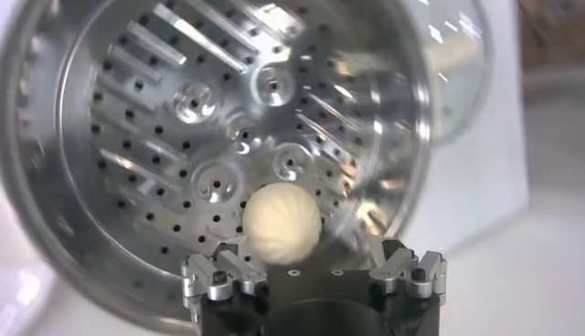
The camera is separated from point column 382, row 99 by 29.7 cm.
The camera is separated from point column 77, row 83 by 22.2 cm.
The camera is separated from the bun at pixel column 282, row 224 by 24.1 cm.
